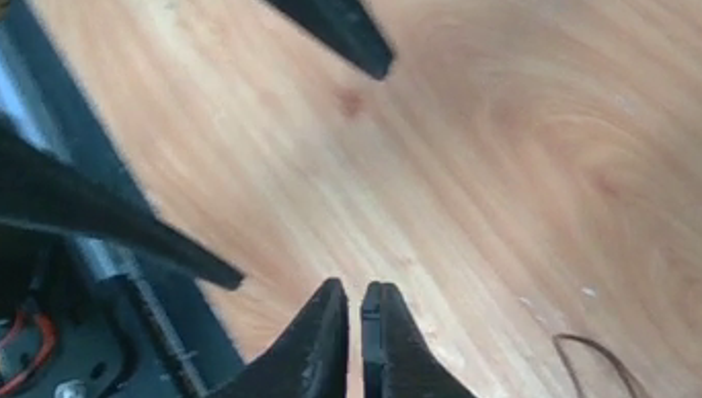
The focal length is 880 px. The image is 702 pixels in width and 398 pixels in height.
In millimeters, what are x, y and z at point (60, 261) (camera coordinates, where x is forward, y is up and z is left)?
(476, -33, 153)

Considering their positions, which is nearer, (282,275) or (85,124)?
(282,275)

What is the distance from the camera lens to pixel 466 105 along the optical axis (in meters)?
0.377

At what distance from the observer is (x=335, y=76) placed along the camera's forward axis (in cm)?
41.8

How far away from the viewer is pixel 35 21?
1.848 feet

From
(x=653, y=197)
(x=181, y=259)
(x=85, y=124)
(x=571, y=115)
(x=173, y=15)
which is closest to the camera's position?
(x=181, y=259)

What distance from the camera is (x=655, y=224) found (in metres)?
0.324

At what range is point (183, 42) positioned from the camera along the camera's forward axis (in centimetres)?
47.7

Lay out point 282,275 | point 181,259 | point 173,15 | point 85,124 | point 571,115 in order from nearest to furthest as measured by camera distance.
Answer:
point 181,259 < point 571,115 < point 282,275 < point 173,15 < point 85,124

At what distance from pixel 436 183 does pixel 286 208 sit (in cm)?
7.8

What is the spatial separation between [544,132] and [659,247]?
0.219ft

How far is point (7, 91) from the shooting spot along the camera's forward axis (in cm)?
54.7

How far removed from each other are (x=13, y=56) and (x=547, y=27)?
35.7 centimetres

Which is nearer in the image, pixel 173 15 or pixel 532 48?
pixel 532 48

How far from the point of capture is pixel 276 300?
0.407 meters

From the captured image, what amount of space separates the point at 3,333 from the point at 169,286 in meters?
0.097

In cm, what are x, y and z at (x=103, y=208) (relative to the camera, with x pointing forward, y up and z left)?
(17.1, -0.2, 4.7)

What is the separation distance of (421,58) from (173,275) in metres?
0.176

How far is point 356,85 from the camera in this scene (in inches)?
16.16

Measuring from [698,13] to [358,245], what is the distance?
170mm

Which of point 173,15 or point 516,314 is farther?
point 173,15

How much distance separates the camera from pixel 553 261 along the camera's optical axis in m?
0.342

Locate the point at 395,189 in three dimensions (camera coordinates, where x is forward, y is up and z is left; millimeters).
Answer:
(387, 4, -20)
